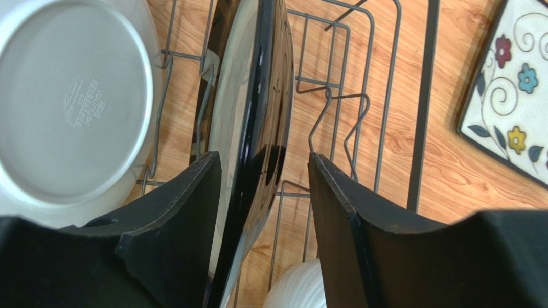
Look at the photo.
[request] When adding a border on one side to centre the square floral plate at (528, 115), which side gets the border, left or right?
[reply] right
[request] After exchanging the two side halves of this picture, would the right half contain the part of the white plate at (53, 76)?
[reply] yes
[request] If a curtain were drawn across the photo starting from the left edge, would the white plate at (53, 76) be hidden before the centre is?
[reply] yes
